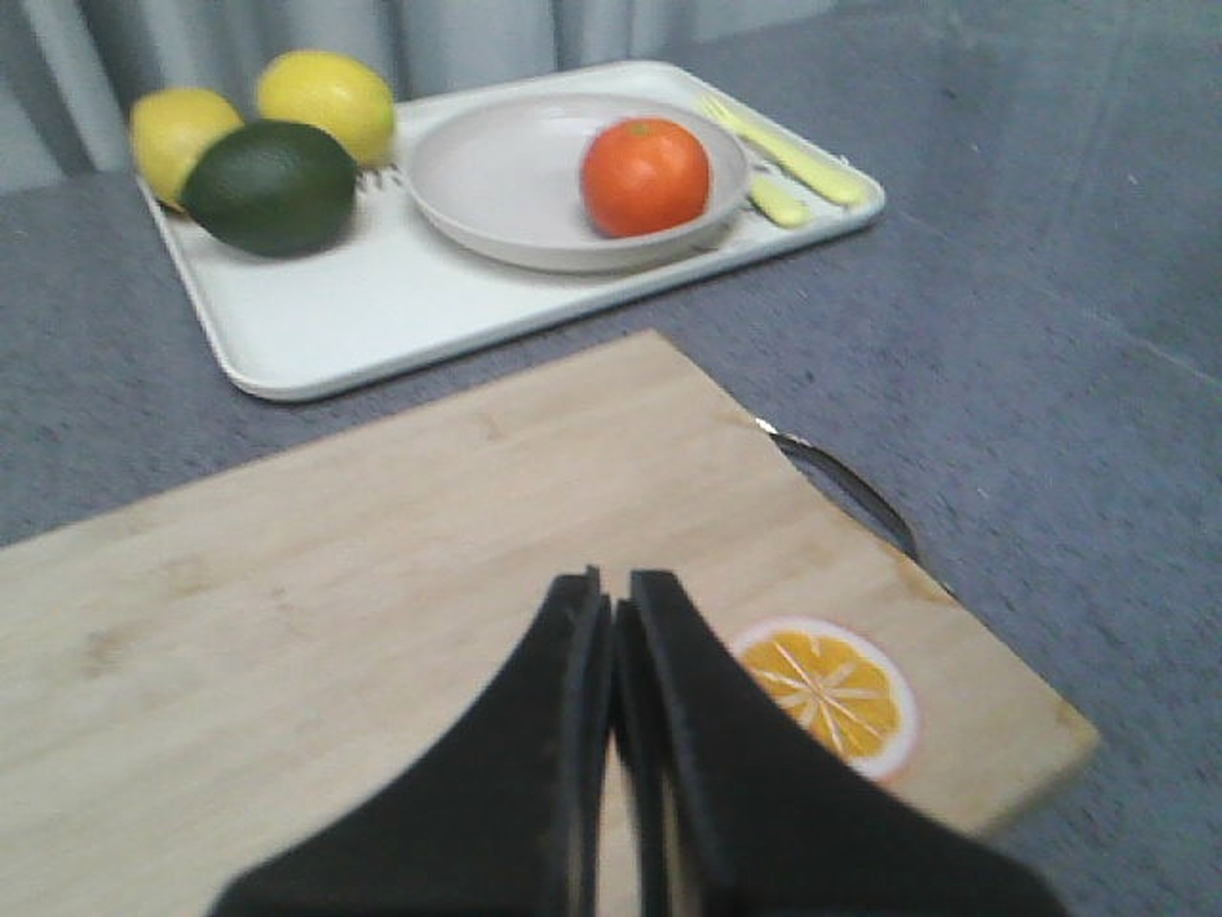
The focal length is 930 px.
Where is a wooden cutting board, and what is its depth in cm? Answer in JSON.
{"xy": [235, 650], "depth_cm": 29.4}
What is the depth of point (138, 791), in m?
0.258
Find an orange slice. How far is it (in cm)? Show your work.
Location: (821, 669)
Opposite edges: (769, 621), (909, 751)
Size in the image = √((909 - 769)² + (751 - 621)²) = 191 px
Actual size ≈ 5.5 cm
Distance from the camera = focal length · actual size / size in the image = 930 · 5.5 / 191 = 26.8 cm
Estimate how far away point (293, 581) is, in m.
0.315
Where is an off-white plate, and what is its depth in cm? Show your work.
Location: (493, 180)
Opposite edges: (409, 183), (747, 183)
Size in the image = 747 - 409 = 338 px
Actual size ≈ 19.2 cm
Distance from the camera = focal length · actual size / size in the image = 930 · 19.2 / 338 = 52.8 cm
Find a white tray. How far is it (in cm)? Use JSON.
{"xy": [396, 300], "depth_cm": 47.4}
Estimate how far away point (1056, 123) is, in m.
0.667
